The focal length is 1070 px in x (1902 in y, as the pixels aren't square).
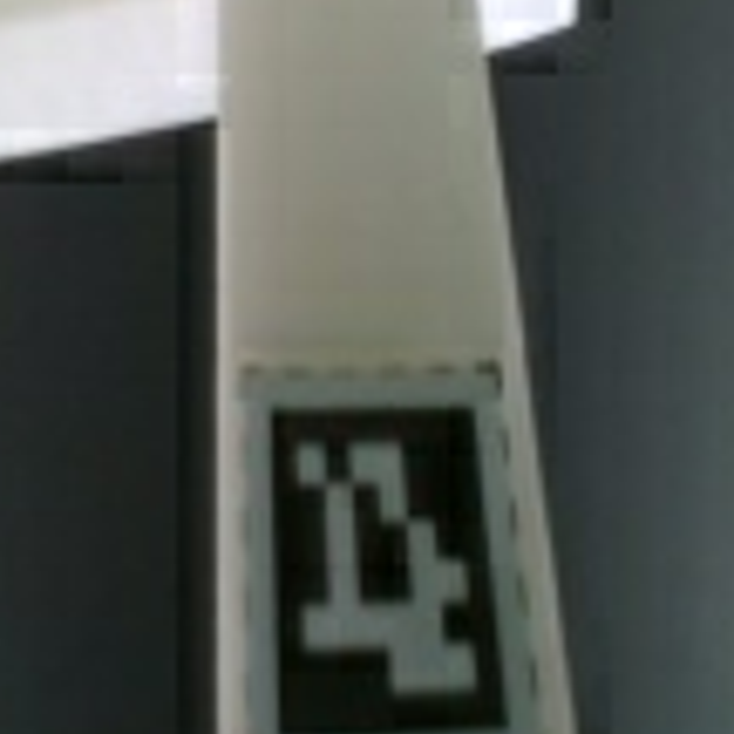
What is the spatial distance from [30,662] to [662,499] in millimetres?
217

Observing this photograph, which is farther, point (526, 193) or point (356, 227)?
point (526, 193)

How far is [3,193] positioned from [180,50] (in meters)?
0.078

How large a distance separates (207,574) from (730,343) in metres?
0.171

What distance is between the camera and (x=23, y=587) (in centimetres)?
34.6

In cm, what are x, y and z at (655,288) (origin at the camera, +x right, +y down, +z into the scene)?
(8.3, -1.3, 31.1)

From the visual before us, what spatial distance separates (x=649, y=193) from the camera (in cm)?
29.3

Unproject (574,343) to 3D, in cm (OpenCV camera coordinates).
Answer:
(6.1, -0.4, 31.9)

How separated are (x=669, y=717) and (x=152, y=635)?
0.683 feet

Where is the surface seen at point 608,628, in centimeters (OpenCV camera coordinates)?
(8.9, 5.4, 39.6)

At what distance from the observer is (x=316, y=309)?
9.1cm

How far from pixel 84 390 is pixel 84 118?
0.317ft

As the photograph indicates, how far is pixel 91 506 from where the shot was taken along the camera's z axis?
33.1 cm

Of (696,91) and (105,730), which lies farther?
(105,730)

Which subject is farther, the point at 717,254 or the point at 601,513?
the point at 601,513

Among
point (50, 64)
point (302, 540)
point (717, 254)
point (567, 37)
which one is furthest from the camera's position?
point (717, 254)

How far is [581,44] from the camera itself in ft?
0.875

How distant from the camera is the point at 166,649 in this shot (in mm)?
371

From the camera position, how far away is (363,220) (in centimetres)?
9.5

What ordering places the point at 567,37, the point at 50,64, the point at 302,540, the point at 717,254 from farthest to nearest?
the point at 717,254
the point at 567,37
the point at 50,64
the point at 302,540

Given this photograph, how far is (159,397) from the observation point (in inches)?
12.22

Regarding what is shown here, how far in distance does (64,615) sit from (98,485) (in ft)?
0.145

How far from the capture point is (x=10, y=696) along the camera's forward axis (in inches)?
14.80
